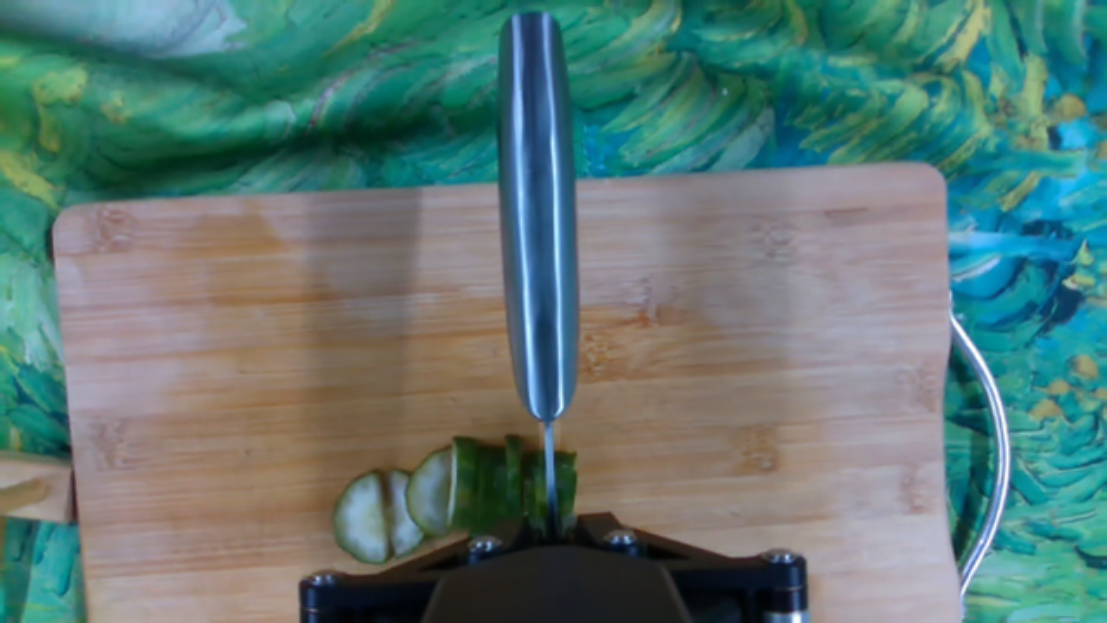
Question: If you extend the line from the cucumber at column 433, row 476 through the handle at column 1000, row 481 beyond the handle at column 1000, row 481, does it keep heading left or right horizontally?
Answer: right

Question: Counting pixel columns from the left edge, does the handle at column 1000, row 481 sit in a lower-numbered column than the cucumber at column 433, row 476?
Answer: no

